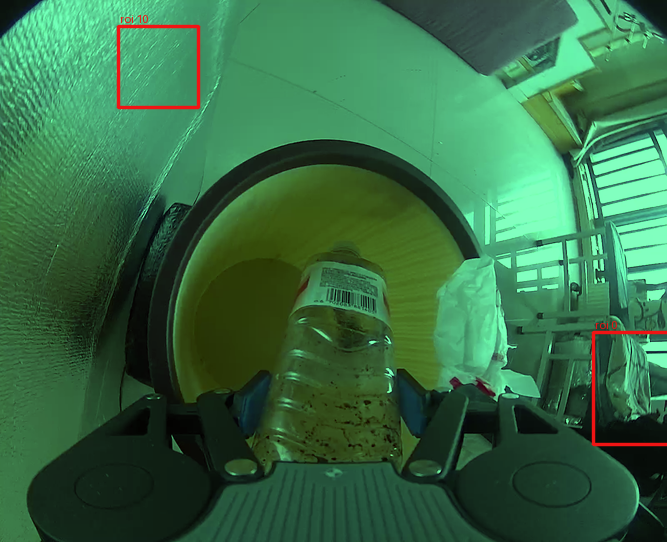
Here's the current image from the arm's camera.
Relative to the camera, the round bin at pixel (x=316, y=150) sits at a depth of one hundred eighty-one millimetres.
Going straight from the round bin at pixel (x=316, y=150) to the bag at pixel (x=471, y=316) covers one hundred forty-four millimetres.
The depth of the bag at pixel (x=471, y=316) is one hundred eighty-five millimetres.
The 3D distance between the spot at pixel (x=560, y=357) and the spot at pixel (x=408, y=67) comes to one thousand four hundred eighty-one millimetres.
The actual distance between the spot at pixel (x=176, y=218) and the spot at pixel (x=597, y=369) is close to one thousand two hundred four millimetres.
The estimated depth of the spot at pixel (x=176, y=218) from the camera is three hundred seventy-seven millimetres.
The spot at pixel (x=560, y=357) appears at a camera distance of one thousand one hundred ninety-three millimetres.
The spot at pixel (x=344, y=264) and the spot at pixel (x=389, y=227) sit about one hundred forty millimetres from each other.
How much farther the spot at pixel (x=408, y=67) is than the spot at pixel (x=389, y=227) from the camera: seven hundred thirty-four millimetres.
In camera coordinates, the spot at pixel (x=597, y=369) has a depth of seven hundred fifty-two millimetres.
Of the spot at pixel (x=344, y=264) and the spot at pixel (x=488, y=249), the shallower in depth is the spot at pixel (x=344, y=264).
